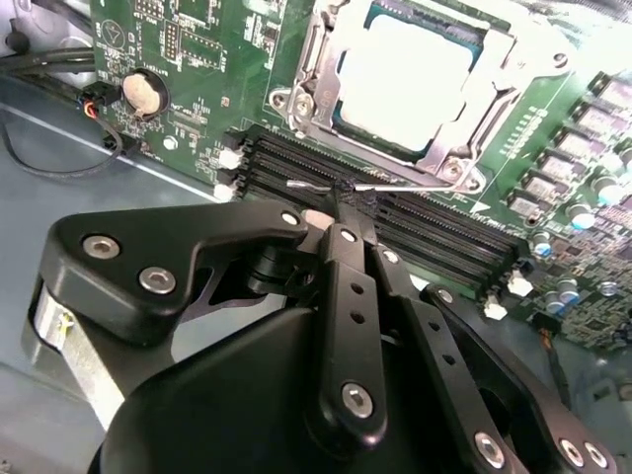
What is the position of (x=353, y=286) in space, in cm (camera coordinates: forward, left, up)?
(9.5, -0.9, -1.3)

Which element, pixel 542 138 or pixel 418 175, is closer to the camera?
pixel 542 138

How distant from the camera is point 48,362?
7.7cm

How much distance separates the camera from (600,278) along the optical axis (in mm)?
182

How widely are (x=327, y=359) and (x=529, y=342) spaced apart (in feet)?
0.584

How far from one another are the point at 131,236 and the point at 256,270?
41 mm

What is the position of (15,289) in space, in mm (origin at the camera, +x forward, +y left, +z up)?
(148, 114, -21)

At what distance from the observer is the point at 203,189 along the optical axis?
0.216 m

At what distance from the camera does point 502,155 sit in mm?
162

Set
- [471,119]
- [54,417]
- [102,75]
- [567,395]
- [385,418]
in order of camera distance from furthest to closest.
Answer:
[102,75] → [567,395] → [471,119] → [54,417] → [385,418]

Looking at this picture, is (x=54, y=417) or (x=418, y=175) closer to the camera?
(x=54, y=417)

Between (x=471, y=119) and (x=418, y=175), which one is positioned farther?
(x=418, y=175)

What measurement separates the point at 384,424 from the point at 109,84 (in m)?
0.208

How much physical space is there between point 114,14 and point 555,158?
0.648 ft

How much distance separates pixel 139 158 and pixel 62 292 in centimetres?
16.7

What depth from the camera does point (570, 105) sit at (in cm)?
14.3

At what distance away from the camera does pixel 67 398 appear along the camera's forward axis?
12.6 cm

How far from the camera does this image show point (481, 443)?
64mm

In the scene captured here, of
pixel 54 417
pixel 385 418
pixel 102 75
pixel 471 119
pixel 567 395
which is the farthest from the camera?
pixel 102 75

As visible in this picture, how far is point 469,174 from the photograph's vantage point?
170 millimetres

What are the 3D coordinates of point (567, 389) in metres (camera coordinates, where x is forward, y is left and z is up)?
(0.178, -0.116, -0.071)

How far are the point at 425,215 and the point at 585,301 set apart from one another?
92 millimetres

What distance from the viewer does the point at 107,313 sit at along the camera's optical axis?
2.66 inches
